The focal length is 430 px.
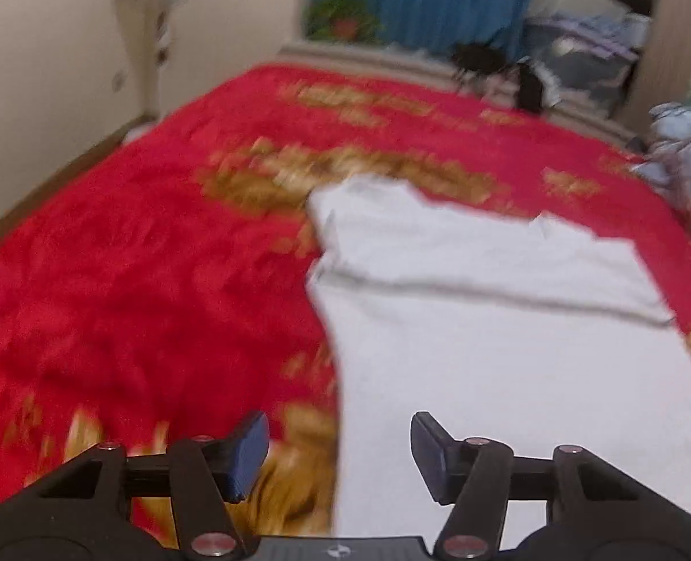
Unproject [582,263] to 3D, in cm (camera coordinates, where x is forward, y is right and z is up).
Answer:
(51.1, 31.6, 2.8)

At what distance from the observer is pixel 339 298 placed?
1.240 feet

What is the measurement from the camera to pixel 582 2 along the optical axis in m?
1.788

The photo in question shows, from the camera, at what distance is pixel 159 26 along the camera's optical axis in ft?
5.361

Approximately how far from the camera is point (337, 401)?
11.69 inches

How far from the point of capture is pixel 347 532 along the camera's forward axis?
8.59 inches

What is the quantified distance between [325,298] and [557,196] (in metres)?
0.647

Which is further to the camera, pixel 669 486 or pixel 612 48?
pixel 612 48

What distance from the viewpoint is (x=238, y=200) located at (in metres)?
0.522

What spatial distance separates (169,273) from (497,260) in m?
0.352

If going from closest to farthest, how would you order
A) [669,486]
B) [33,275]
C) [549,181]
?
1. [669,486]
2. [33,275]
3. [549,181]

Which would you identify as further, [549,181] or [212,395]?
[549,181]

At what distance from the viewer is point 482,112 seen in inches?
53.71

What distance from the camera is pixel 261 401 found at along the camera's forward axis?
285mm

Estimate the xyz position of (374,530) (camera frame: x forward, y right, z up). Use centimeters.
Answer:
(22.1, 1.8, -14.6)

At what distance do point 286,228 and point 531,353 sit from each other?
293mm

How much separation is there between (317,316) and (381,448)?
0.442 ft

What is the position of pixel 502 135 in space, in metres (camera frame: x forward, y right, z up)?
(1.148, 0.458, 0.432)

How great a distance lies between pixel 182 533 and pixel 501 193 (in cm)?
76.1

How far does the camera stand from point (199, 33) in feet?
5.885

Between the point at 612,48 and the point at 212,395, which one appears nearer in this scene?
the point at 212,395

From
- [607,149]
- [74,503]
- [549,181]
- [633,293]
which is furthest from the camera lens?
[607,149]

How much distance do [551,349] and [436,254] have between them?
0.160m
